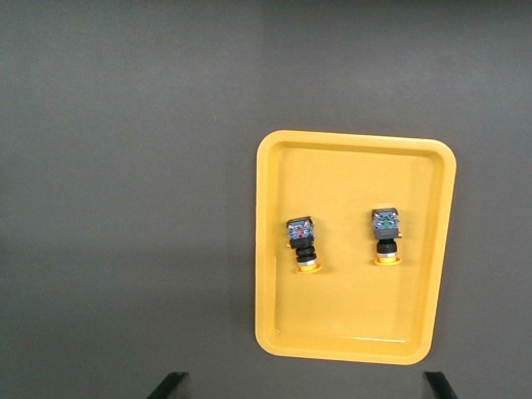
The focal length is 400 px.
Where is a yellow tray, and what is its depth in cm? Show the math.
Location: (353, 317)
Opposite edges: (343, 360), (358, 135)
Span in the image = √((358 − 343)² + (360 − 135)²) = 225 px
Real span ≈ 33.2 cm
Depth = focal length × real span / span in the image = 400 × 33.2 / 225 = 59.0 cm
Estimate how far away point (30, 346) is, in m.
0.659
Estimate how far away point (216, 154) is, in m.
0.559
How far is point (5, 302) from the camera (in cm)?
63.9
